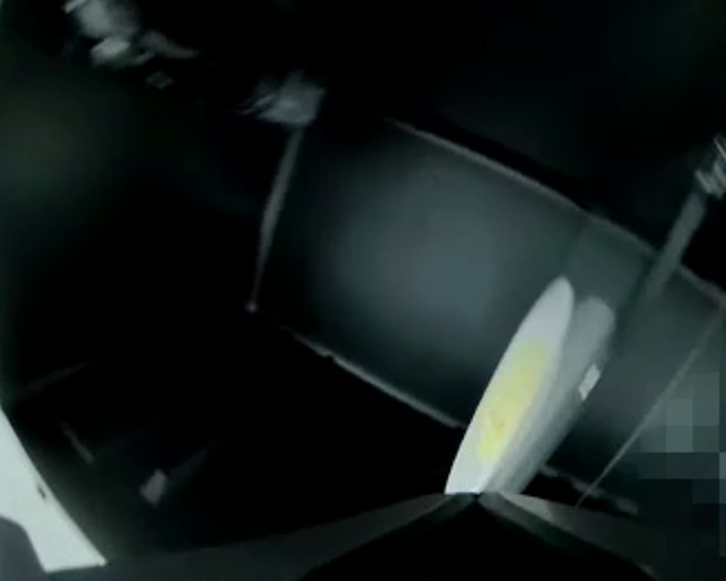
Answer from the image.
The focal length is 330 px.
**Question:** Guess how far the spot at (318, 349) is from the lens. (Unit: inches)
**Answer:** 16.6 inches

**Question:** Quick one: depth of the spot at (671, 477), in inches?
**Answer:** 9.4 inches

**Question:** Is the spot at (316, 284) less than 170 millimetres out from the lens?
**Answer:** nope

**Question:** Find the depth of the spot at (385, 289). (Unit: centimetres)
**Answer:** 36.4 centimetres

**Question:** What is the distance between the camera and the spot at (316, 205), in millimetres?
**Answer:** 386 millimetres

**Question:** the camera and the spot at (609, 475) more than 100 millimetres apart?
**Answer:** yep

